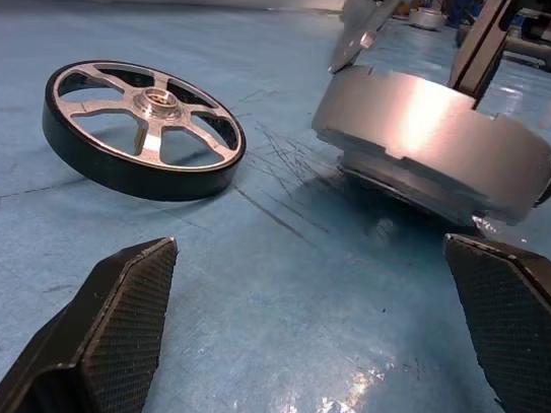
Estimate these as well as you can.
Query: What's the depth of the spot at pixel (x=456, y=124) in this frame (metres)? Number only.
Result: 0.121
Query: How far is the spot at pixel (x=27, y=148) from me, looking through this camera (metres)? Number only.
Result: 0.179
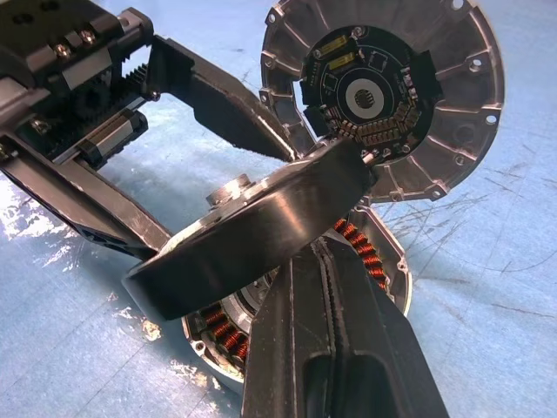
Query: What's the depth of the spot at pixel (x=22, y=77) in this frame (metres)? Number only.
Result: 0.110
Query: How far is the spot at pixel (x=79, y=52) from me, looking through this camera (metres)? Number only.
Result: 0.117
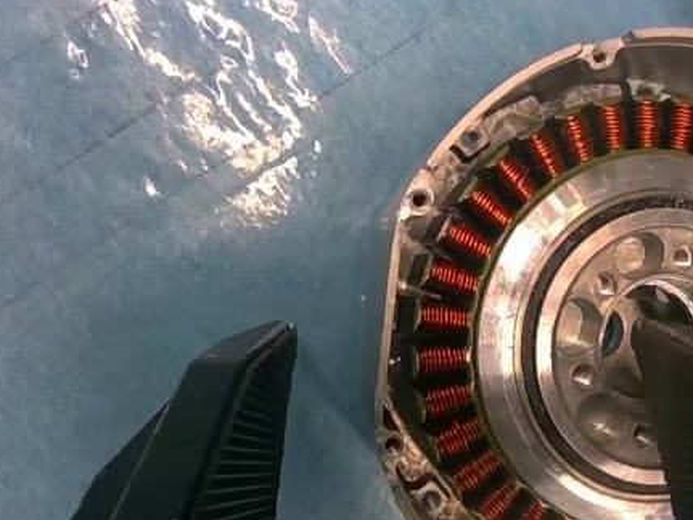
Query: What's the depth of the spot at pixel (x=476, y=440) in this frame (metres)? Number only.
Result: 0.102
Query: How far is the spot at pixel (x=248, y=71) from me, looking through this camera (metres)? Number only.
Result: 0.116
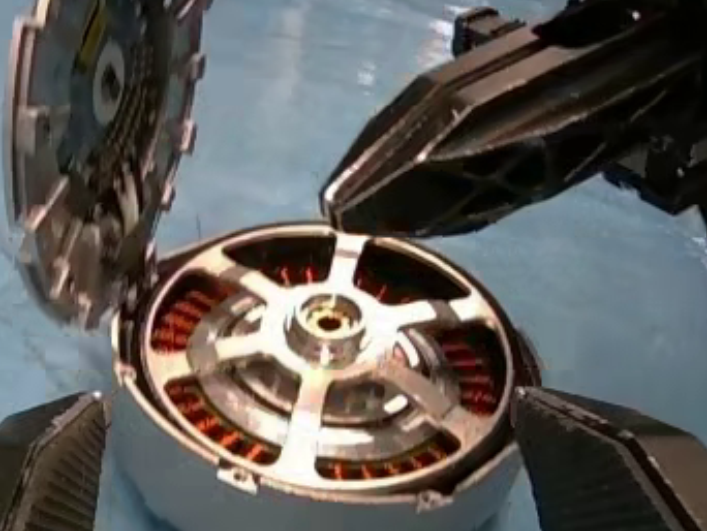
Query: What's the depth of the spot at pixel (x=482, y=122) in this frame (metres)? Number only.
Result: 0.157
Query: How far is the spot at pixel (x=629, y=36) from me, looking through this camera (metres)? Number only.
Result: 0.169
